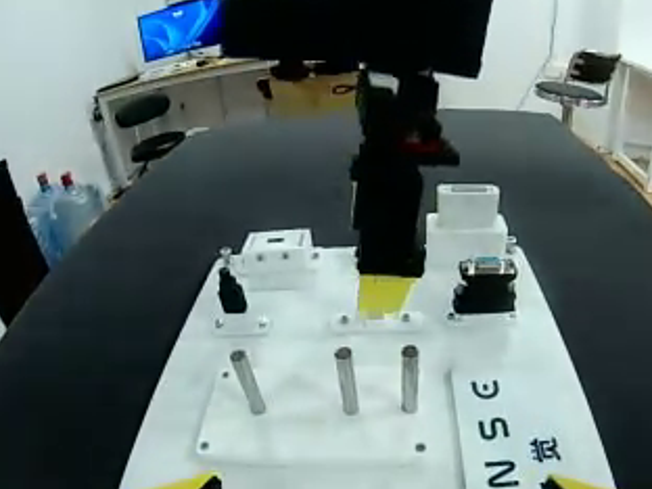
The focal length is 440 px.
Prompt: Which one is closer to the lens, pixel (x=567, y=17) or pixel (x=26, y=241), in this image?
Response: pixel (x=26, y=241)

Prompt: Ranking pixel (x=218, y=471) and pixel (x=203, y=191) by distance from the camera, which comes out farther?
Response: pixel (x=203, y=191)

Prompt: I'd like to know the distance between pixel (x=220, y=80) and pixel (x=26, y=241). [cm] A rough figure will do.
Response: approximately 174cm

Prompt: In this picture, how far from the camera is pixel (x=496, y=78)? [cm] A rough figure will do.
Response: approximately 285cm

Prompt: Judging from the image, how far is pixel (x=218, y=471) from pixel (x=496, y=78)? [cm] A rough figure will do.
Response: approximately 322cm

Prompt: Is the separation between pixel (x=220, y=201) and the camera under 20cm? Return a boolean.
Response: false

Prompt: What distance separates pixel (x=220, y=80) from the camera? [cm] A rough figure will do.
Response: approximately 281cm

